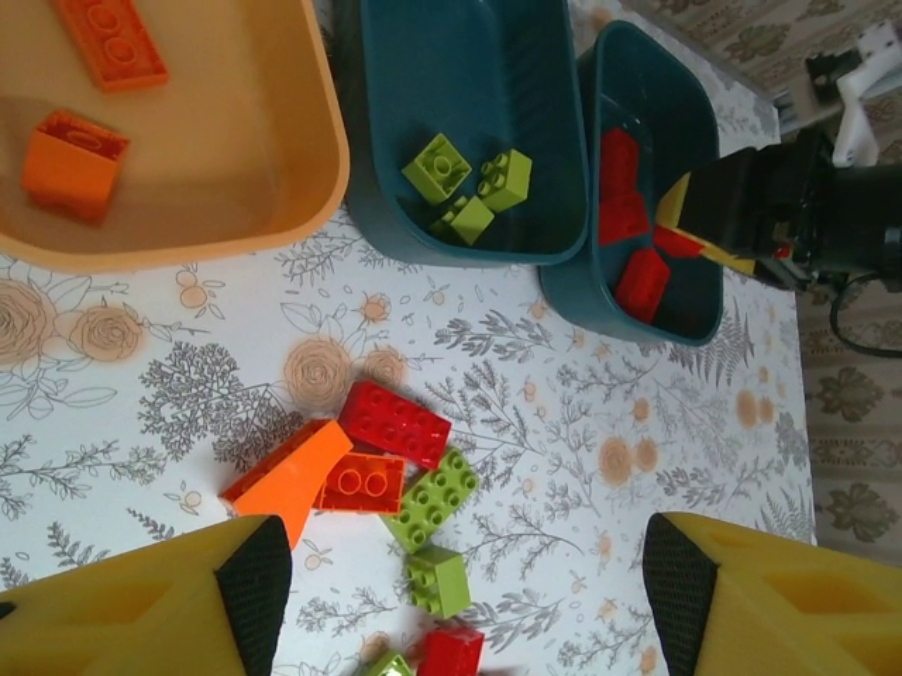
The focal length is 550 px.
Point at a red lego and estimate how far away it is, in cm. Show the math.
Position in the image: (377, 418)
Edges: (384, 451), (406, 400)
Size in the image = √((406 − 384)² + (451 − 400)²) = 56 px
Actual size ≈ 3.1 cm
Depth = focal length × actual size ÷ size in the image = 550 × 3.1 ÷ 56 = 30.4 cm
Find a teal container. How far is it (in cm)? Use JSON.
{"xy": [637, 88], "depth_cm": 48.3}
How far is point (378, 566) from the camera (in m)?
0.321
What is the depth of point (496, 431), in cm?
38.3
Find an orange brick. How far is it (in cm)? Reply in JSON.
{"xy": [283, 485], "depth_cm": 26.6}
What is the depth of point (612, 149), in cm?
45.8
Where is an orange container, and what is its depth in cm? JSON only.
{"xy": [236, 162], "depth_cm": 30.0}
